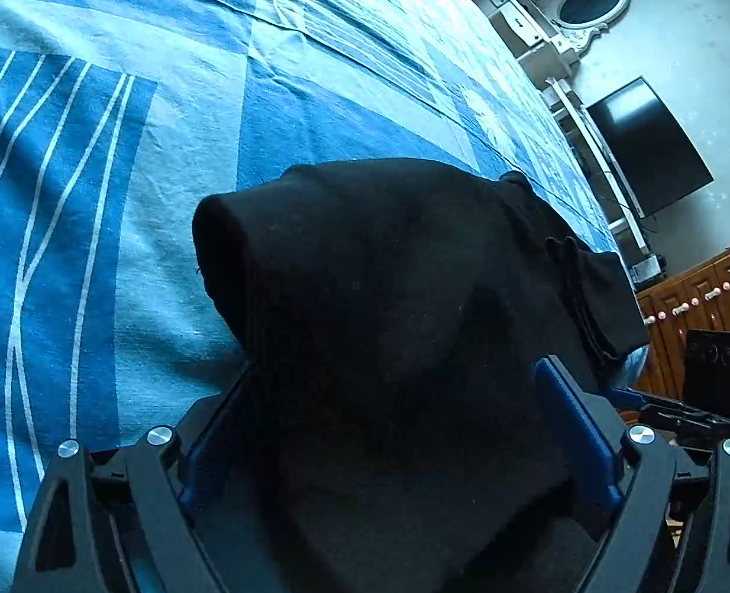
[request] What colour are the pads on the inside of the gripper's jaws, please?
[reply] Blue
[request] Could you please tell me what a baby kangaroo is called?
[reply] A joey
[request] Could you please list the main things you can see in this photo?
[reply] Dark cloth, patterned bedding, screen, wooden furniture, mirror, gripper jaws
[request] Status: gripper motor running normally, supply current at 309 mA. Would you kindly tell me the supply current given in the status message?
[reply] 309 mA
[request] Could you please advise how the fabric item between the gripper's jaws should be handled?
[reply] Pinch a fold firmly and lift slowly
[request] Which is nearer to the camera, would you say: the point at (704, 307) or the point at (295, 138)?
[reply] The point at (295, 138).
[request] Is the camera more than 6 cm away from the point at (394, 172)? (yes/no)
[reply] Yes.
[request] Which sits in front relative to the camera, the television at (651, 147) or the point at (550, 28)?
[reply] The television at (651, 147).
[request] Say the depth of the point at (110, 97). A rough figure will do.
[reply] 10 cm.
